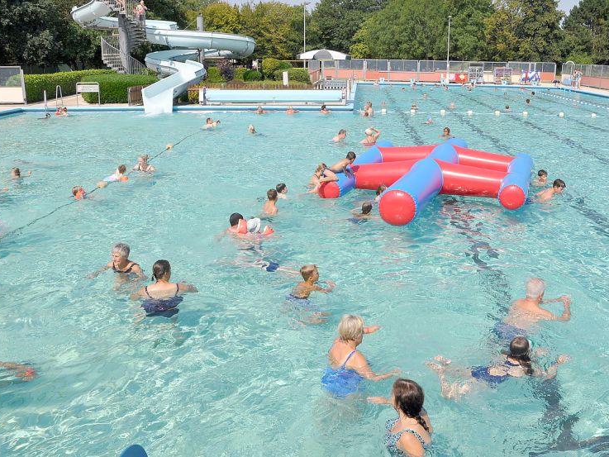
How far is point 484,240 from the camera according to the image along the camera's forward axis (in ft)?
25.7

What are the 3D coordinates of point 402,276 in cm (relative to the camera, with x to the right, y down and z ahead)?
(117, 57, 671)

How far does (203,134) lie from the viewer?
16.8 metres

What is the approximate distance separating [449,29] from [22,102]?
104 ft

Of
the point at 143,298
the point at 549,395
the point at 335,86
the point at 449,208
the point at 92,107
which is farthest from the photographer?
the point at 335,86

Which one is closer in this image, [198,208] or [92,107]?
[198,208]

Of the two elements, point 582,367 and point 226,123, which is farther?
point 226,123

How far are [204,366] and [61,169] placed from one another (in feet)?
28.8

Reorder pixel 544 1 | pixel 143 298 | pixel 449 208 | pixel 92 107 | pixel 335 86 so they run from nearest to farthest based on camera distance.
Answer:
1. pixel 143 298
2. pixel 449 208
3. pixel 92 107
4. pixel 335 86
5. pixel 544 1

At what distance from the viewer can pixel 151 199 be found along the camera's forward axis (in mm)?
10053

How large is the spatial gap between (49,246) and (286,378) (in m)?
4.59

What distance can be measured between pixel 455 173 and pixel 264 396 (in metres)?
5.59

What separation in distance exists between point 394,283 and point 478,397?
7.31 feet

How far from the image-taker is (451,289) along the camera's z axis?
6376mm

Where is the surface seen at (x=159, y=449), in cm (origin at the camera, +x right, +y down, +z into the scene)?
(-102, 155, 402)

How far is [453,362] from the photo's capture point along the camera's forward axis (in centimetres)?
495

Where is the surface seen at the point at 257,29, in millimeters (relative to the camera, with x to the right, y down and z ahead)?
(-4324, -18392, 52607)

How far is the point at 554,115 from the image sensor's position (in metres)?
20.8

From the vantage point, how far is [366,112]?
2016 centimetres

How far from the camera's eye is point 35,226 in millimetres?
8679

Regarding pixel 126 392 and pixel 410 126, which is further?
pixel 410 126

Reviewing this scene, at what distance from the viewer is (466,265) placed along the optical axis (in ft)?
23.0

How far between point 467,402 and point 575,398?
877mm
